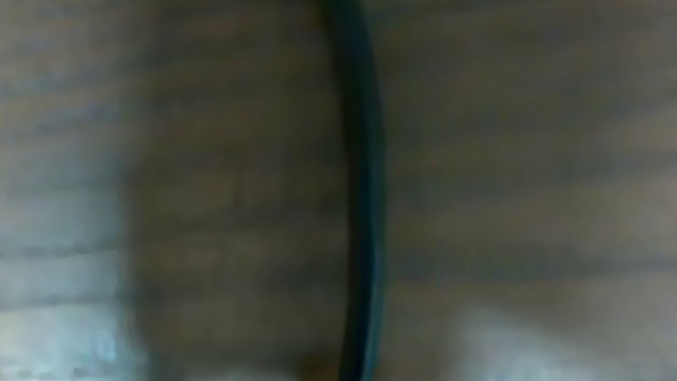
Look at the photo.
Q: At what distance from the camera does the spot at column 299, row 346 appear in m? A rough figure will do.
A: approximately 0.10 meters
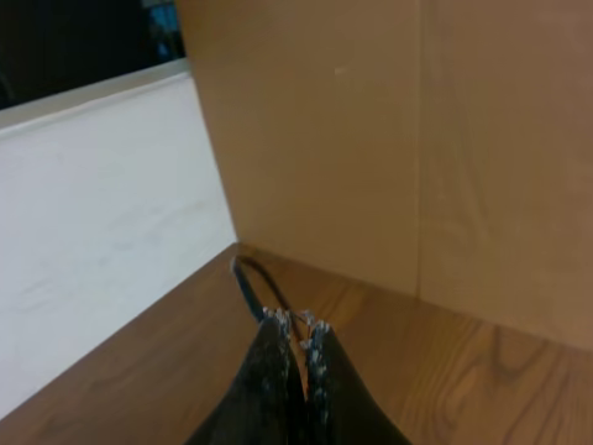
Q: At what distance from the camera does the spot at column 363, row 109 appear in m? A rough figure will do.
A: approximately 0.55 meters
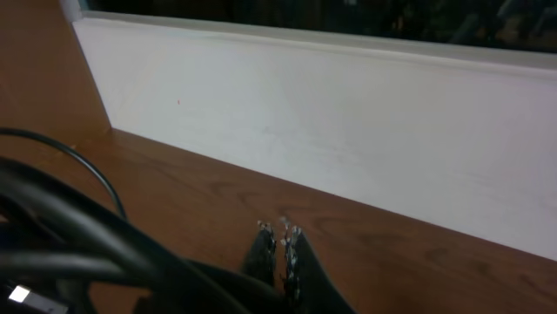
Q: At what distance from the camera does the spot at column 214, row 126 appear in m? A rough figure will do.
A: approximately 0.79 meters
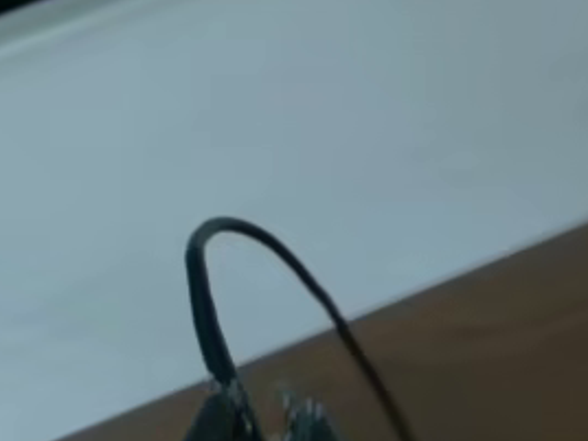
Q: At what distance from the camera does the spot at column 472, row 194 appear in m? A rough figure will do.
A: approximately 0.72 meters
